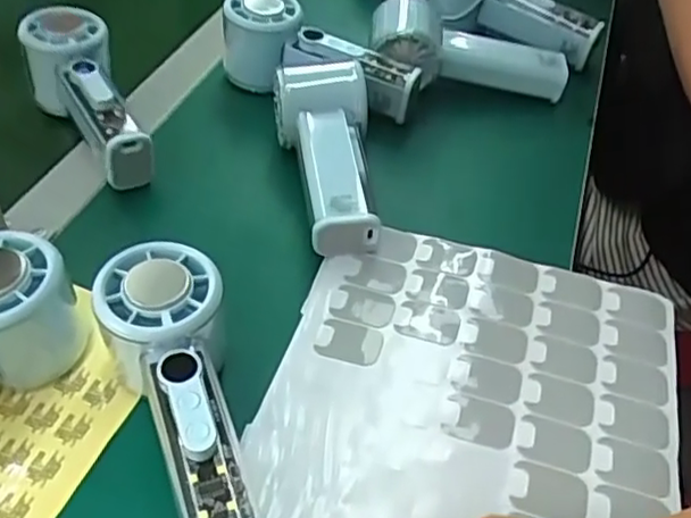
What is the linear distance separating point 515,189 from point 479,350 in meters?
0.263

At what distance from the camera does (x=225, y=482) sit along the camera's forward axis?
0.290 m

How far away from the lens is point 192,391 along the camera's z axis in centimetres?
30.7

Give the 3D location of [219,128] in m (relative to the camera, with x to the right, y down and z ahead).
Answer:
(-0.091, -0.095, 0.528)

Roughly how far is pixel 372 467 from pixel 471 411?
60mm

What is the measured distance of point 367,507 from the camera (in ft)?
1.041

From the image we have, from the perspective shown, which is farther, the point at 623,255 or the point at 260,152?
the point at 623,255

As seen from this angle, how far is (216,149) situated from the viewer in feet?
1.702

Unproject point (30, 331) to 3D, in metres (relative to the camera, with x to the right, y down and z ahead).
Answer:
(-0.148, 0.034, 0.341)

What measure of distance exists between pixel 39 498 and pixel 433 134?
0.365m

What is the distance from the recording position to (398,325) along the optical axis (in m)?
0.393

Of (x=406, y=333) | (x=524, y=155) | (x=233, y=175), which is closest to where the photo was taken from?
(x=406, y=333)

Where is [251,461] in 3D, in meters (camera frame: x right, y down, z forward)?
(-0.043, 0.093, 0.331)

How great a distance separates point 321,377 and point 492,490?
0.326ft

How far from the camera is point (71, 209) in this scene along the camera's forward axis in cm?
46.6

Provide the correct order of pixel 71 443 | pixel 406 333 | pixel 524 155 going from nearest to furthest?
pixel 71 443 < pixel 406 333 < pixel 524 155

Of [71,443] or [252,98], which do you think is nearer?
[71,443]

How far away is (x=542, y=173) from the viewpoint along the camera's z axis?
1.973 ft

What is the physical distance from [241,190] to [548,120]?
9.81 inches

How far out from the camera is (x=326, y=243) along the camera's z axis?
41.9cm

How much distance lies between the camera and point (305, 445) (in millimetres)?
336

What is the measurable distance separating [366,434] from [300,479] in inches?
1.52
